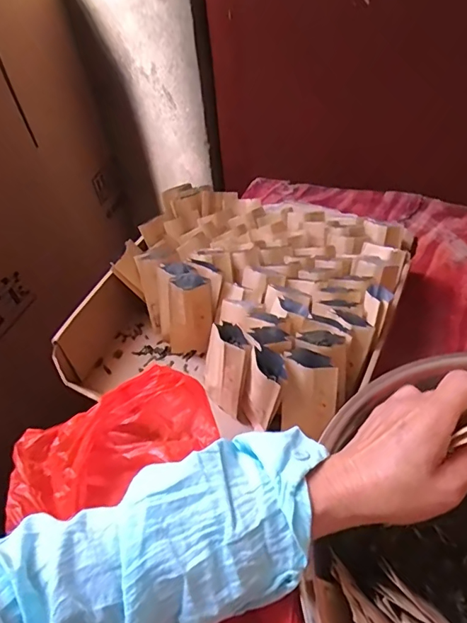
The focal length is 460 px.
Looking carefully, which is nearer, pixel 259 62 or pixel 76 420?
pixel 76 420

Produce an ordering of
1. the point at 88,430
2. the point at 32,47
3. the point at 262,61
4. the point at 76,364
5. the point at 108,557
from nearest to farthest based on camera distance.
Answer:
the point at 108,557
the point at 88,430
the point at 76,364
the point at 262,61
the point at 32,47

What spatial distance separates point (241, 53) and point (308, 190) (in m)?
0.239

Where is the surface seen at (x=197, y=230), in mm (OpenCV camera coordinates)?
(-46, -103, 580)

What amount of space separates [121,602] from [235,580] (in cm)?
7.1

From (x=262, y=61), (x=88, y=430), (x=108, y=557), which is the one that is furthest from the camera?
(x=262, y=61)

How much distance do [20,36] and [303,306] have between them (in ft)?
2.395

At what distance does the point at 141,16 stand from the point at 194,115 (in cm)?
16.6

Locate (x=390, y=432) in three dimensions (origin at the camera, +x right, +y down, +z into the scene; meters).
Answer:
(0.107, 0.083, 0.312)

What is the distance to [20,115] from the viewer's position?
28.53 inches

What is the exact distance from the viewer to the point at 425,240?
0.652 metres

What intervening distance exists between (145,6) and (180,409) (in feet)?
2.053

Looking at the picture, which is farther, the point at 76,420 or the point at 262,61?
the point at 262,61

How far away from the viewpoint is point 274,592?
29.8 cm

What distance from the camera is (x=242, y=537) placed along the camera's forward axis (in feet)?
0.945

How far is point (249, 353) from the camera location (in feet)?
1.413

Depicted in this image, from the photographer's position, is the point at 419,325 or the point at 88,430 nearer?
the point at 88,430

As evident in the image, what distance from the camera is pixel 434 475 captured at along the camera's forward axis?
29.2 centimetres

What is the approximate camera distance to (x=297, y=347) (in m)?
0.435

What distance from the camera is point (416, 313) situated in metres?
0.568

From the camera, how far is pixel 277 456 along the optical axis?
32.5 centimetres

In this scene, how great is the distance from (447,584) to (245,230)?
41.3 centimetres

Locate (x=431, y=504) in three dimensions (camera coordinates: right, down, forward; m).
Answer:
(0.126, 0.123, 0.290)
